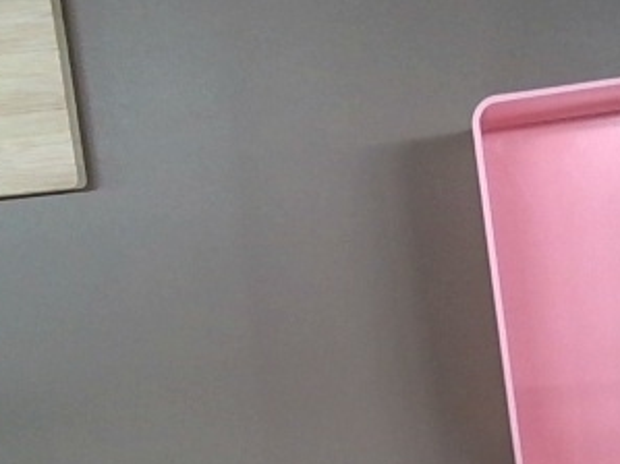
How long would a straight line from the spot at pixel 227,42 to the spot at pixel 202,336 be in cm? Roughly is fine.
20 cm

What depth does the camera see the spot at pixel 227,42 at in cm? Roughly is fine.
57 cm

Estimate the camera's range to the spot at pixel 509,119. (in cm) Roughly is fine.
52 cm

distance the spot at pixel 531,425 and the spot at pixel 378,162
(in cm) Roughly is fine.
22 cm

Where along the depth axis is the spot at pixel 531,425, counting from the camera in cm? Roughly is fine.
56 cm

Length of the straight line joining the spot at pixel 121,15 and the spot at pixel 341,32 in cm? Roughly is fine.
15 cm

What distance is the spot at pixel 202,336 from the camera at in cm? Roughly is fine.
58 cm

